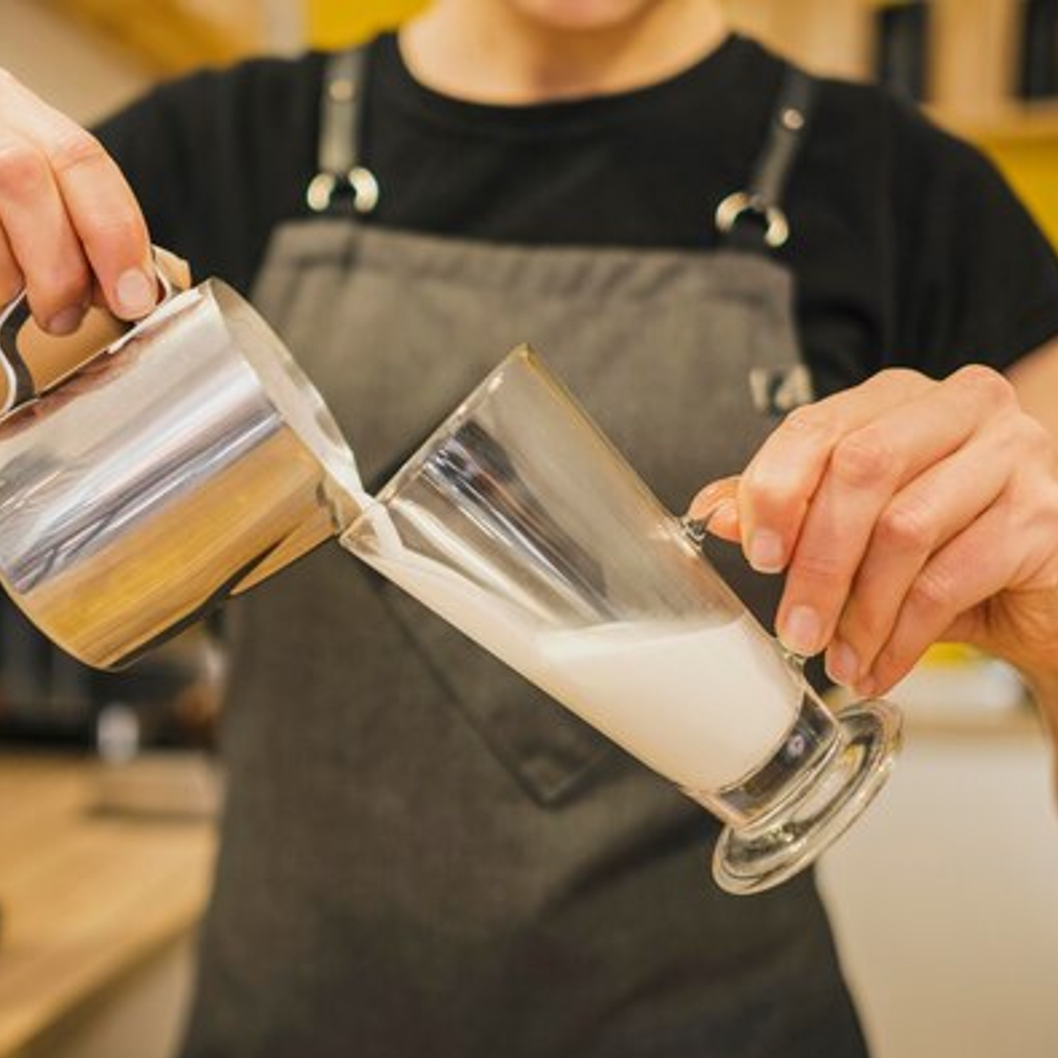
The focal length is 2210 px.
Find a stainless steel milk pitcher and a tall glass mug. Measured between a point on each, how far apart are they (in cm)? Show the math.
Stainless steel milk pitcher: at (151, 475), depth ≈ 60.3 cm
Tall glass mug: at (620, 622), depth ≈ 58.8 cm
Offset in the image plane ≈ 13.3 cm
Depth offset = 60.3 − 58.8 = 1.5 cm
Total distance = √(offset in the image plane² + depth offset²) = √(13.3² + 1.5²) = 13.4 cm
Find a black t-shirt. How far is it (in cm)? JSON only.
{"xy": [628, 180], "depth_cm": 82.8}
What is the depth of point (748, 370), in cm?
79.9
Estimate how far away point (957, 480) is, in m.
0.58
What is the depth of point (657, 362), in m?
0.80
